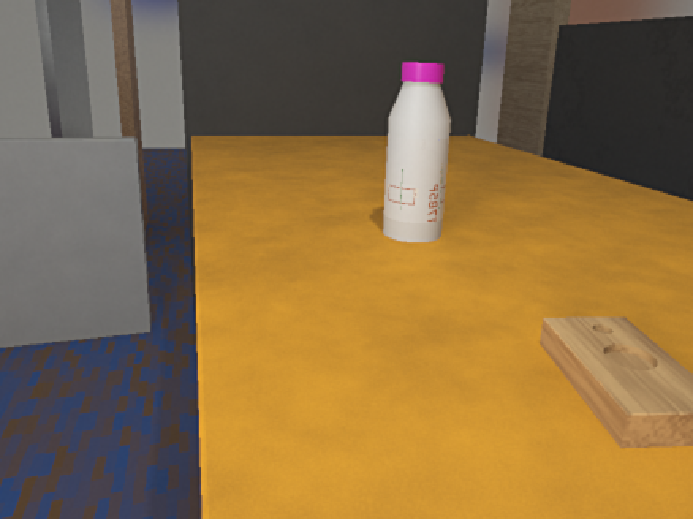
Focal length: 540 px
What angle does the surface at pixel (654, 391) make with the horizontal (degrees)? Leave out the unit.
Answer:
0
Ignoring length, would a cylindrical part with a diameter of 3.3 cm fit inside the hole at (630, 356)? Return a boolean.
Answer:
false
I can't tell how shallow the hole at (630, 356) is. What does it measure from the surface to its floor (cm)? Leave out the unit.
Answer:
0.4
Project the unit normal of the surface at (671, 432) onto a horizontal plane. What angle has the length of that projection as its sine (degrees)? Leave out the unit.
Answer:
90
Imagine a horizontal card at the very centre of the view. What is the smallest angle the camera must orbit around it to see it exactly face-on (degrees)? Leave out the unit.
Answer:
69
